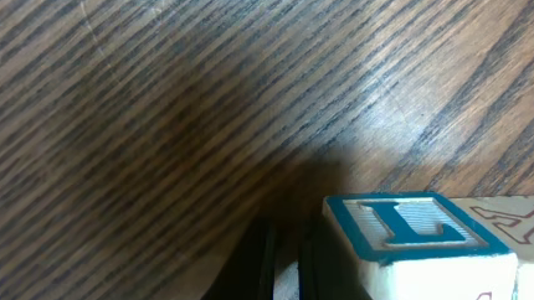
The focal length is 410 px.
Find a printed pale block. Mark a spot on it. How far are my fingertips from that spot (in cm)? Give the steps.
Where the fingertips would meet: pixel (276, 233), depth ≈ 9.5 cm
Printed pale block: pixel (435, 264), depth ≈ 6.9 cm
Ahead = object depth - fingertip depth = 6.9 - 9.5 = -2.6 cm
Right of the fingertips ≈ 2.8 cm
Down from the fingertips ≈ -0.4 cm
Total distance = √(ahead² + right² + down²) = √((-2.6)² + 2.8² + (-0.4)²) = 3.8 cm
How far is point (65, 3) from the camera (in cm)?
8.4
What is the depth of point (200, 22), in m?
0.09
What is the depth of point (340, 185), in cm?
9.8
